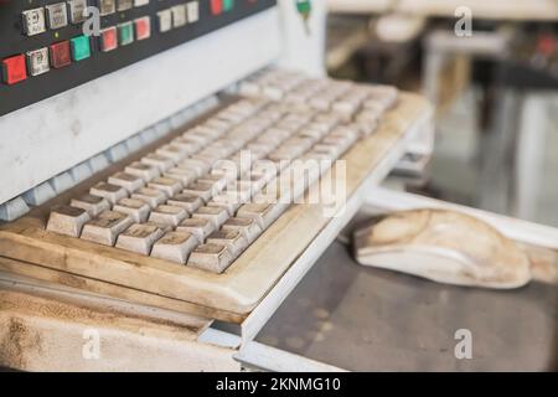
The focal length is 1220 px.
the dusty computer mouse at [443, 249] length:
9.6 centimeters.
distance the dirty keyboard at [226, 171] to the dusty computer mouse at [443, 249]:
12.3 centimeters.
the dirty keyboard at [226, 171] depth value:
65.9 centimeters.
